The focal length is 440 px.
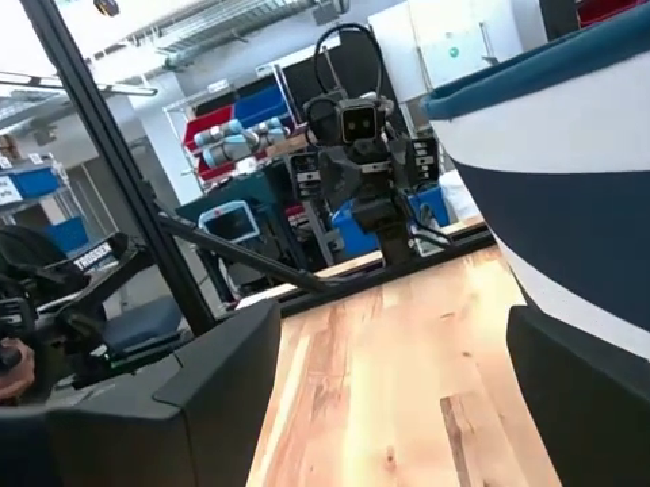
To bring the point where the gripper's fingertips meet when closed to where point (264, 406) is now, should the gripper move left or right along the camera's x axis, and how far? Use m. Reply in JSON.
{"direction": "left", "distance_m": 0.031}

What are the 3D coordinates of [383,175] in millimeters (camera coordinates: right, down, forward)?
(75, -86, 548)

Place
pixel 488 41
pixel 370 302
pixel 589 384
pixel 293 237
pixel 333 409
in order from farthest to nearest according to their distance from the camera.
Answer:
1. pixel 488 41
2. pixel 293 237
3. pixel 370 302
4. pixel 333 409
5. pixel 589 384

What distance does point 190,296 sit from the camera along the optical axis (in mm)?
758

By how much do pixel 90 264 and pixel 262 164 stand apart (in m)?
1.889

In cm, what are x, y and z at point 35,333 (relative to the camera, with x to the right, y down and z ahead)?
(-49.9, 15.6, 79.0)

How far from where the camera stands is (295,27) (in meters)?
4.934

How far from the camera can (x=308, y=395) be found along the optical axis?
1.643ft

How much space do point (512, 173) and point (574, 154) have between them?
0.046 metres

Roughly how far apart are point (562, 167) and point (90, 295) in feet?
2.960

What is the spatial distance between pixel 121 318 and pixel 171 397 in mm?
2311

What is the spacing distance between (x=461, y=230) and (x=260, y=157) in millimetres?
2167

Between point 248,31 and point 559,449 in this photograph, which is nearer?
point 559,449

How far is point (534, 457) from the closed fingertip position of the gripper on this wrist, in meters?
0.268

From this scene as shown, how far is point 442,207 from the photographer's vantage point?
2029 mm

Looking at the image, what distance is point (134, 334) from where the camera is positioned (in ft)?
6.048

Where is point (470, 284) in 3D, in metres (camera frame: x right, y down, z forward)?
(0.201, 0.057, 0.590)

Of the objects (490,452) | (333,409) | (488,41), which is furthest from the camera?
(488,41)

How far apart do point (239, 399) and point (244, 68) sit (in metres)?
5.466

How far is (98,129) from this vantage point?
2.292ft

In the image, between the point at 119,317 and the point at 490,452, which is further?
the point at 119,317

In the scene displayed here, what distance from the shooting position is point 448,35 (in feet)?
14.813

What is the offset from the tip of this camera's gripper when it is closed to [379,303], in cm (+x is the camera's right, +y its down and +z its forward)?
(6.5, 7.1, 54.5)

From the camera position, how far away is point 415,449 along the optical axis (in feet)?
1.169

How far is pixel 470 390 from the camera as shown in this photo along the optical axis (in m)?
0.394

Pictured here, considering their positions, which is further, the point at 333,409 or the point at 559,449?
the point at 333,409

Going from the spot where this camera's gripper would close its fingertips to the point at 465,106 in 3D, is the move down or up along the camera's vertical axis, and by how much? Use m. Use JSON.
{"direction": "up", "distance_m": 0.080}
